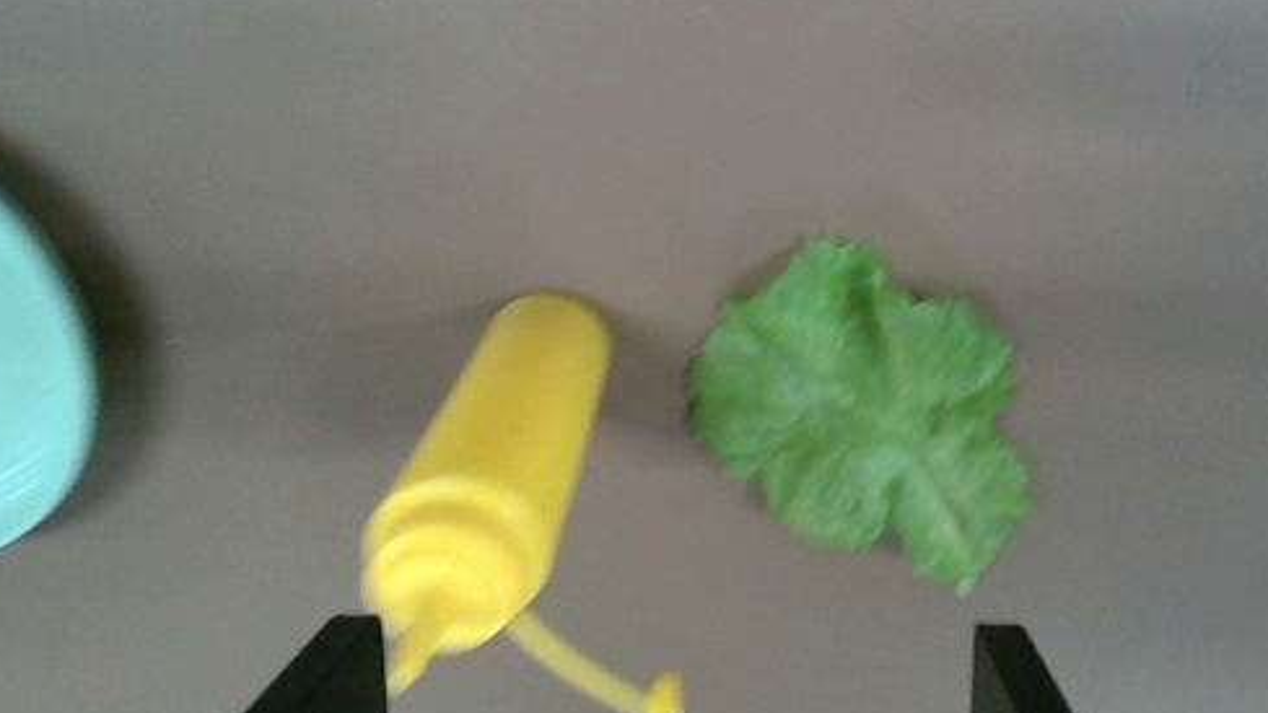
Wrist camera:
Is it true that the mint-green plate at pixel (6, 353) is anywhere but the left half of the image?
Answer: No.
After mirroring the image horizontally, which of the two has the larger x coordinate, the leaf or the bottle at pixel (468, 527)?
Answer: The bottle.
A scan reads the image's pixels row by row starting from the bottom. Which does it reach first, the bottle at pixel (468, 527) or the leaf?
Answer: The bottle.
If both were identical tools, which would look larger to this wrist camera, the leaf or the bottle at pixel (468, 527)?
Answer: The bottle.
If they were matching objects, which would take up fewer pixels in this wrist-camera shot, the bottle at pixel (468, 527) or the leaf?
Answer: The leaf.
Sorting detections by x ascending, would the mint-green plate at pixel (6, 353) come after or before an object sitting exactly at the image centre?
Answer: Before.
